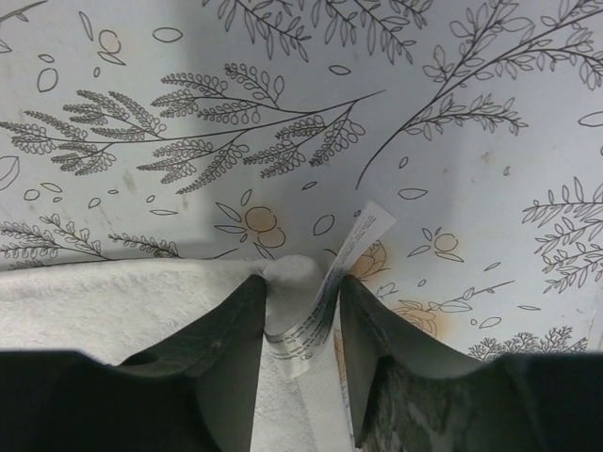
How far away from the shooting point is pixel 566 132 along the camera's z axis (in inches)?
4.63

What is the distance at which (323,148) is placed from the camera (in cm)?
12.4

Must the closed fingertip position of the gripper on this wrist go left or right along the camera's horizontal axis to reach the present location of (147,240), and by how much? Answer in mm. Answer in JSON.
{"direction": "left", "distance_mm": 55}

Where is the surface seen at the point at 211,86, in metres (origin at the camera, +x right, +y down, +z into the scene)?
(-0.026, -0.040, 0.116)

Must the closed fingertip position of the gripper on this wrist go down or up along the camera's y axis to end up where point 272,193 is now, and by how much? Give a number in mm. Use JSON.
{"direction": "up", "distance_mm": 30}

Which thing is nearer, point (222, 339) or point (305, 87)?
point (222, 339)

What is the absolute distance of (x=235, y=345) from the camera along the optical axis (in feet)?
0.27

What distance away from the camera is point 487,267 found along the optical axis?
14.5cm

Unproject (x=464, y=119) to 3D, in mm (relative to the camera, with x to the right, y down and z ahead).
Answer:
(47, -31, 117)

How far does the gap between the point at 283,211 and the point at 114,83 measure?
0.206ft

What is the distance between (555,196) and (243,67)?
0.340 ft

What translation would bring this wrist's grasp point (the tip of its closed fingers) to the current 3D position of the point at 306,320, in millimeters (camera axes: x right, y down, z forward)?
(2, 16, 4)

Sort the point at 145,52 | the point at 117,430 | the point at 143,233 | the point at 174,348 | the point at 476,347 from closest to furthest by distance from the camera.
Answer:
the point at 117,430, the point at 174,348, the point at 145,52, the point at 143,233, the point at 476,347

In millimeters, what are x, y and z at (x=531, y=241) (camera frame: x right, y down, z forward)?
(79, 5, 138)

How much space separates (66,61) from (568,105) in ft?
0.47

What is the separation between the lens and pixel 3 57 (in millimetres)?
115

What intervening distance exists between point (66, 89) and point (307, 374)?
0.446 feet

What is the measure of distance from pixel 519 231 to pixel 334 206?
2.47 inches

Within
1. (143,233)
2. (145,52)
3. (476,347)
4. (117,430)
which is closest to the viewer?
(117,430)

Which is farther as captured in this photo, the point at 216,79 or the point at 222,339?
the point at 216,79

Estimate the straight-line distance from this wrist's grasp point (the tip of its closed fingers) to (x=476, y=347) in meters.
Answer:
0.08

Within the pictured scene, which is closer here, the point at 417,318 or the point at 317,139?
the point at 317,139

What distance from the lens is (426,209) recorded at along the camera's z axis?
13.4 cm

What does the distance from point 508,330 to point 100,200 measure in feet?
0.53

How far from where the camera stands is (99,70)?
116 millimetres

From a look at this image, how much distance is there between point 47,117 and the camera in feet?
0.41

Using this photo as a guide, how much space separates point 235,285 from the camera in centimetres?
15.2
